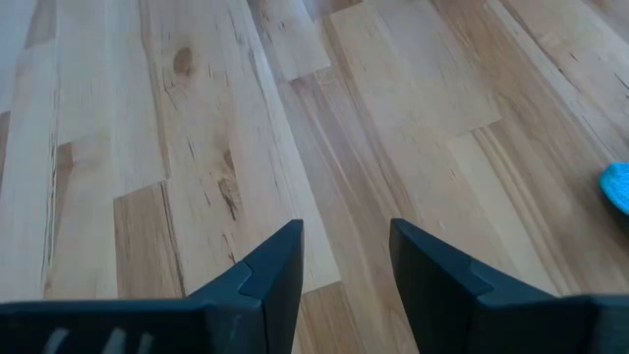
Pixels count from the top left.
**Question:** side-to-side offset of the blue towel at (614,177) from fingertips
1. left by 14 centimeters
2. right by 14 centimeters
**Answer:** 2

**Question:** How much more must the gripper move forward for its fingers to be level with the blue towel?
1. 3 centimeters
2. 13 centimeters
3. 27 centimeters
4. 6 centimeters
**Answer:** 4

